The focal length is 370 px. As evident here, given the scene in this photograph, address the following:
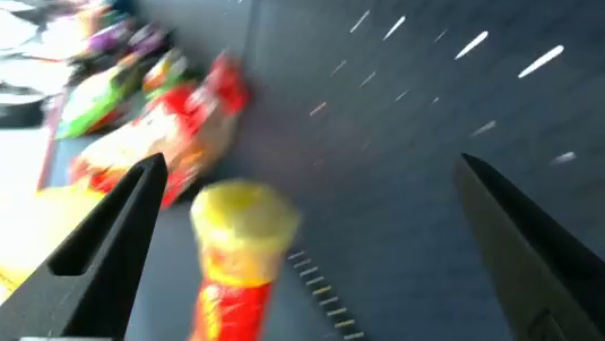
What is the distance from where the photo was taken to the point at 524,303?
90 mm

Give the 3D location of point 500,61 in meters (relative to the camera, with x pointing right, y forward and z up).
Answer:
(0.138, 0.268, 0.076)

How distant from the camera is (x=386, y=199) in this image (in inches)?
13.99

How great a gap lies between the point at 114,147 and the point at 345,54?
0.39 m

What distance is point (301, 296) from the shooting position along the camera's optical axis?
44.6 centimetres

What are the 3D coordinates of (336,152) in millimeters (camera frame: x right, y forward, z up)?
(37, 414, 20)

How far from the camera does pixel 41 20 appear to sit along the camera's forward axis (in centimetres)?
258.6

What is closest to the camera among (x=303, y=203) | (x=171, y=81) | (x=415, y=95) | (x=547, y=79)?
(x=547, y=79)

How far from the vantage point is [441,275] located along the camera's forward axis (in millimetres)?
305

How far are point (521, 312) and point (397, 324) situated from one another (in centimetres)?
27.6

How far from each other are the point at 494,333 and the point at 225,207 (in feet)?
0.69

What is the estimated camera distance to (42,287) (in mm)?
72

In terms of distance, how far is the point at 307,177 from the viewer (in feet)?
1.50

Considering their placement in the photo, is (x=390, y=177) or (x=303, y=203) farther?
(x=303, y=203)

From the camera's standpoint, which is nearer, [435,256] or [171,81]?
[435,256]

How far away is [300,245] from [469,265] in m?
0.23

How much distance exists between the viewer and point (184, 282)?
451 millimetres

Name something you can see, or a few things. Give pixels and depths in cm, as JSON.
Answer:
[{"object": "blurred red can", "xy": [235, 271], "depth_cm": 22.7}]
